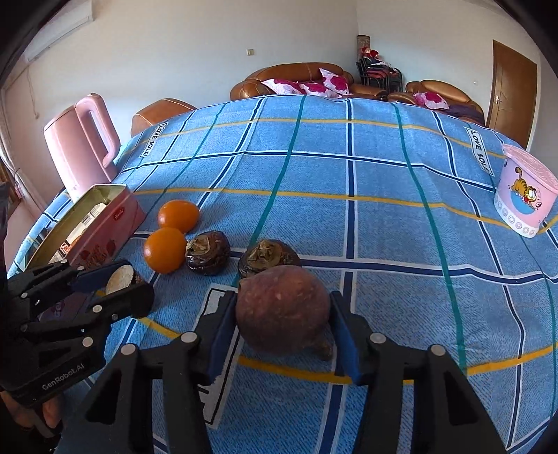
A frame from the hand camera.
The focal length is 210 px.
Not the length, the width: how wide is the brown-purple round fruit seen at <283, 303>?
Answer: 4.4 cm
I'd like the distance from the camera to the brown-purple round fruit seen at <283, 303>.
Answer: 9.0 cm
